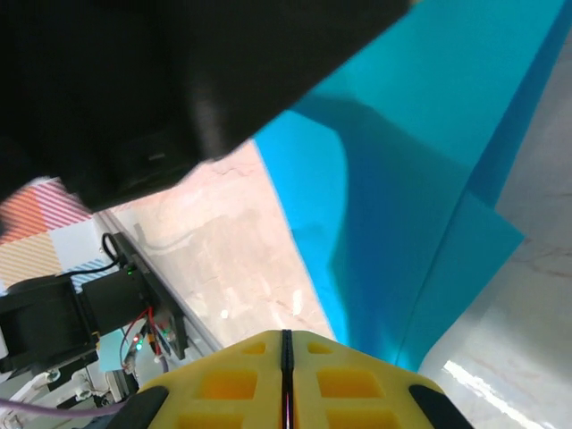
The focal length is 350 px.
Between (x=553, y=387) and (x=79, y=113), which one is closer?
(x=79, y=113)

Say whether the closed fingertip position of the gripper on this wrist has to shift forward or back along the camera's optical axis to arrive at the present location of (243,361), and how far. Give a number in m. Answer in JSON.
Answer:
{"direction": "back", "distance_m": 0.021}

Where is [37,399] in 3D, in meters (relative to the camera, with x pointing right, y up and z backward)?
(-0.745, -0.560, -1.063)

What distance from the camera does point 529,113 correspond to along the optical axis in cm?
7.2

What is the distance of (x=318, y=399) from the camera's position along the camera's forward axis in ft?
0.194

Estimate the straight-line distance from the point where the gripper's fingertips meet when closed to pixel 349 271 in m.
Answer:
0.041

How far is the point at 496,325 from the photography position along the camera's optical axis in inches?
3.58

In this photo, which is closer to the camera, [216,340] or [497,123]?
[497,123]

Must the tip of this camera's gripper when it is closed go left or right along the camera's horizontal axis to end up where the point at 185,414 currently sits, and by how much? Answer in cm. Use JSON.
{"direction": "left", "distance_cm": 1.7}

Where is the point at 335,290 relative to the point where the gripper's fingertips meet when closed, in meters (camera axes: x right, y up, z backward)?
(0.018, 0.007, -0.037)

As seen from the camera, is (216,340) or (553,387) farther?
(216,340)

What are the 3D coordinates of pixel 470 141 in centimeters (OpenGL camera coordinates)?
(4.5, 1.8, -8.2)

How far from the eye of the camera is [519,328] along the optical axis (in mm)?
86

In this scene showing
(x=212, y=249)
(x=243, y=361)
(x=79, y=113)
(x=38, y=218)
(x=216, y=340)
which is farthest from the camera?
(x=38, y=218)

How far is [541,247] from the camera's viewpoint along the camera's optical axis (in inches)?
3.04

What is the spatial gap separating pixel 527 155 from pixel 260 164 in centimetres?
10.3

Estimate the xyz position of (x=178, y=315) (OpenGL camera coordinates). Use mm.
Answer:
(-101, -98, -341)

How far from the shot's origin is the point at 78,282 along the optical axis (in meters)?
0.377

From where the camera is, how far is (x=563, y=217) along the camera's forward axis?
7.2 centimetres

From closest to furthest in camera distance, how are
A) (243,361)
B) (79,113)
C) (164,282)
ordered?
(79,113), (243,361), (164,282)

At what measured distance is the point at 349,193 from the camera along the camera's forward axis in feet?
0.380

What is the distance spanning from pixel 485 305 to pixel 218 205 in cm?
14.6

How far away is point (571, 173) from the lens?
2.73 inches

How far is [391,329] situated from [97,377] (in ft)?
4.269

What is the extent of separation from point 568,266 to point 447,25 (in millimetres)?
59

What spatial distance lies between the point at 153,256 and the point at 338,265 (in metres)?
0.291

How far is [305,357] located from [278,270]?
0.099 metres
